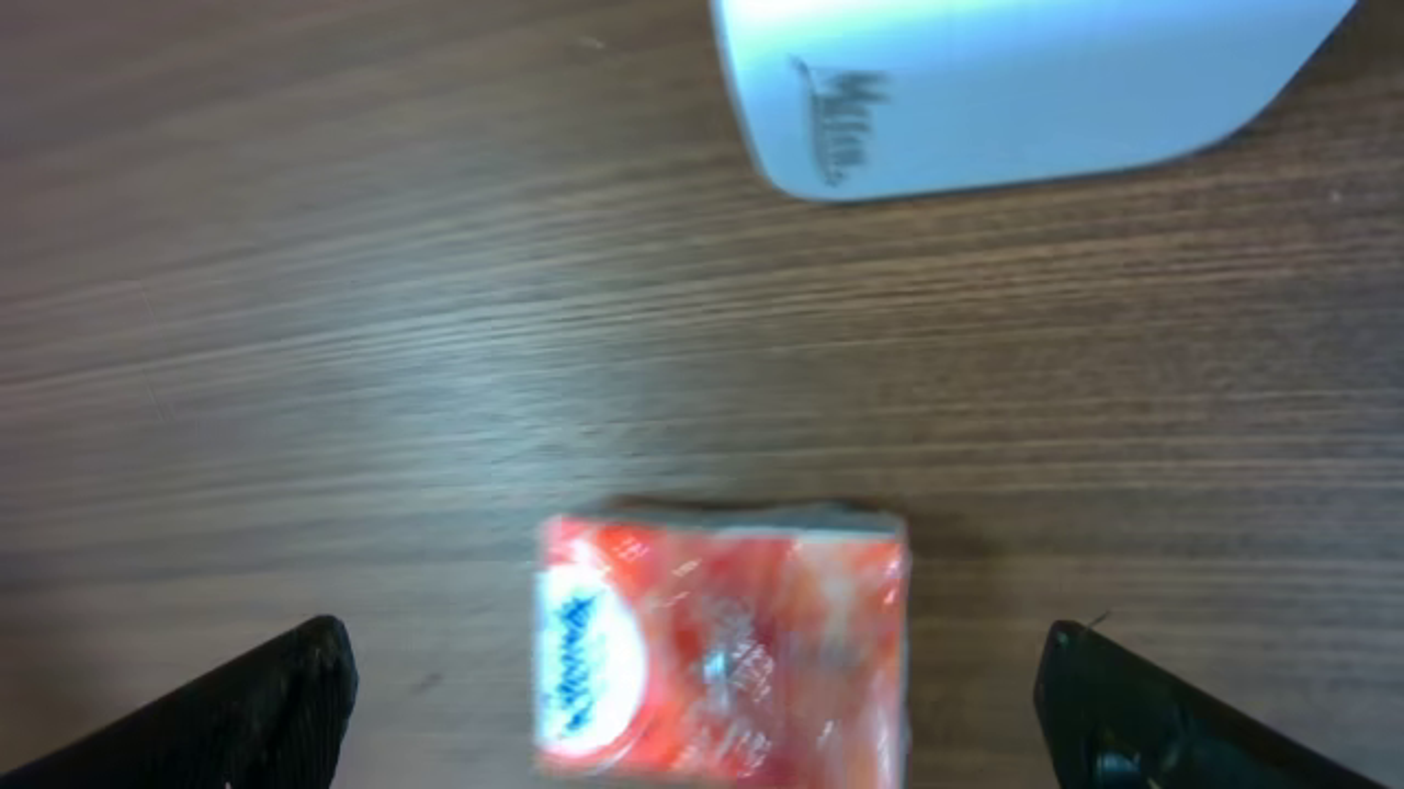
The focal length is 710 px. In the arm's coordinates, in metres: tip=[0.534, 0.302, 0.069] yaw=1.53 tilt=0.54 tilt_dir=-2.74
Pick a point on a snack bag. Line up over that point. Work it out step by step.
Snack bag: pixel (725, 614)
Where the gripper would land: (748, 590)
Error right in the image ≈ -0.004 m
Error up in the image ≈ -0.004 m
Image right, in the arm's axes = (cos(yaw), sin(yaw)) = (cos(1.53), sin(1.53)) = (0.041, 0.999)
Image up, in the arm's axes = (-sin(yaw), cos(yaw)) = (-0.999, 0.041)
Move = error right · image right + error up · image up = -0.004 · (0.041, 0.999) + (-0.004) · (-0.999, 0.041) = (0.004, -0.004) m
New position = tip + move = (0.534, 0.302) + (0.004, -0.004) = (0.538, 0.298) m
Distance to move = √(0.004² + (-0.004)²) = 0.006 m
Lined up already (within 0.02 m)? 0.006 < 0.02, so yes
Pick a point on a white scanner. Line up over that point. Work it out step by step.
White scanner: pixel (909, 97)
Where the gripper would land: (748, 590)
Error right in the image ≈ 0.030 m
Error up in the image ≈ 0.085 m
Image right, in the arm's axes = (cos(yaw), sin(yaw)) = (cos(1.53), sin(1.53)) = (0.041, 0.999)
Image up, in the arm's axes = (-sin(yaw), cos(yaw)) = (-0.999, 0.041)
Move = error right · image right + error up · image up = 0.030 · (0.041, 0.999) + 0.085 · (-0.999, 0.041) = (-0.084, 0.033) m
New position = tip + move = (0.534, 0.302) + (-0.084, 0.033) = (0.450, 0.335) m
Distance to move = √((-0.084)² + 0.033²) = 0.090 m
Lined up already (within 0.02 m)? 0.090 ≥ 0.02, so no
